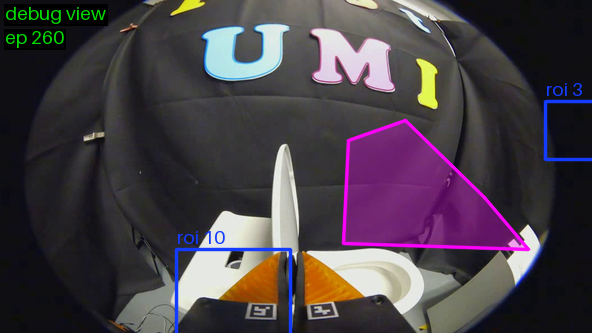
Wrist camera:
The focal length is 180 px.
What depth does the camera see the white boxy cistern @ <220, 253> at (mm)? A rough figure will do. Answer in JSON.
{"value_mm": 335}

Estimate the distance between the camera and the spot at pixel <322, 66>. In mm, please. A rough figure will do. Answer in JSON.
{"value_mm": 586}

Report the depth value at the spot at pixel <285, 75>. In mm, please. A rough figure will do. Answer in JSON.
{"value_mm": 580}

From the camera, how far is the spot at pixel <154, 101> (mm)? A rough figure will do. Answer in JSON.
{"value_mm": 502}

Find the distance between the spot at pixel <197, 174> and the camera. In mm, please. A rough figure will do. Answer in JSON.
{"value_mm": 625}

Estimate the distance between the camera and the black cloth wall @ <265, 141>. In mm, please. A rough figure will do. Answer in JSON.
{"value_mm": 640}

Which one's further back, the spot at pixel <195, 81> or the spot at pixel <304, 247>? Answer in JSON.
{"value": "spot at pixel <304, 247>"}

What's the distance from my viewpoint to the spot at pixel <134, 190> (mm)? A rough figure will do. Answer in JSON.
{"value_mm": 570}

